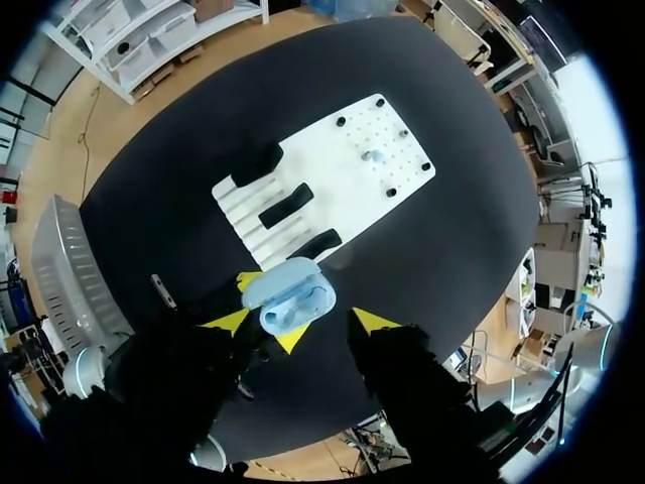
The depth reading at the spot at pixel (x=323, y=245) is 24.1 centimetres.
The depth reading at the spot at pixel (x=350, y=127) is 27.0 centimetres.
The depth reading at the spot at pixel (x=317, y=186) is 26.7 centimetres.
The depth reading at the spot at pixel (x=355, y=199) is 27.2 centimetres.
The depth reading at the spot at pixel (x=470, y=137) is 30.1 centimetres.
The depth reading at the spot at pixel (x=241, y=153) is 26.1 centimetres.
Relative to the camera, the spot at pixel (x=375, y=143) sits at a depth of 27.4 centimetres.
